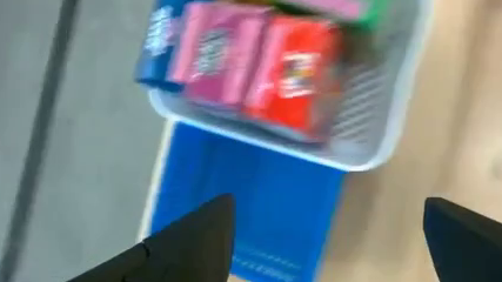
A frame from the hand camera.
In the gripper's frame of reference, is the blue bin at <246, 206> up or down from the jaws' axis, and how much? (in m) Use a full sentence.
In the tool frame, the vertical correction needed to align with the blue bin at <246, 206> is 0.127 meters down.
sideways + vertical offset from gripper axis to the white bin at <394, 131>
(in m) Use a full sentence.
Aligning the claw with the white bin at <394, 131> in the gripper's own frame takes 0.056 meters right and 0.024 meters down.
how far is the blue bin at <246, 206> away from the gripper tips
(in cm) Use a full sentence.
Right now, the blue bin at <246, 206> is 27.0 centimeters from the gripper tips.
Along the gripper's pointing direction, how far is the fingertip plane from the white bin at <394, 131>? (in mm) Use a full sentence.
Along where the gripper points, the separation between its tips and the white bin at <394, 131> is 151 millimeters.
